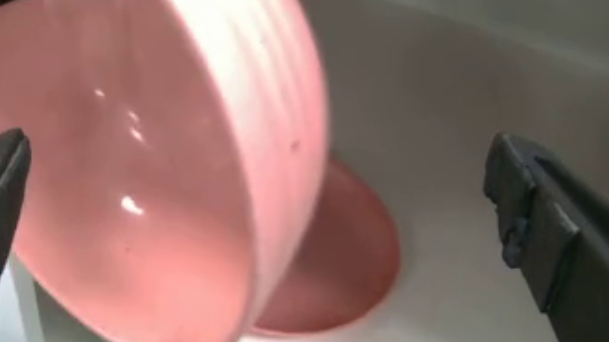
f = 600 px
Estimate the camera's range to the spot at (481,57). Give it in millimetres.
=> 541 millimetres
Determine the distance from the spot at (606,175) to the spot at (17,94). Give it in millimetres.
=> 419 millimetres
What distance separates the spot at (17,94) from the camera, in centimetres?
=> 20.2 centimetres
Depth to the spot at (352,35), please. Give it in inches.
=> 21.2 inches
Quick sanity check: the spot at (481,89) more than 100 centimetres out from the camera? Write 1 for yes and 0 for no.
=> 0
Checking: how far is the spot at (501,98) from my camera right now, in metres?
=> 0.511 metres
